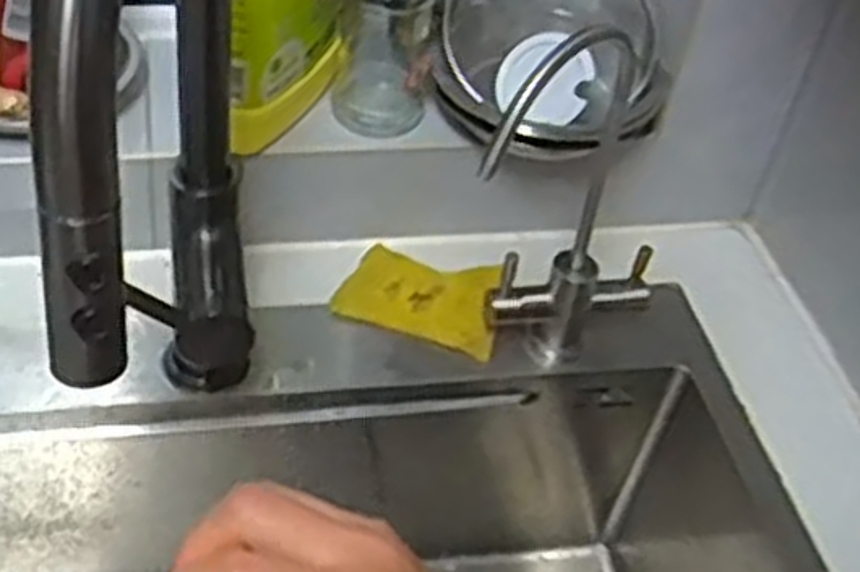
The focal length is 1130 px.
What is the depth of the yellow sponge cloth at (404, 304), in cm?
77.9
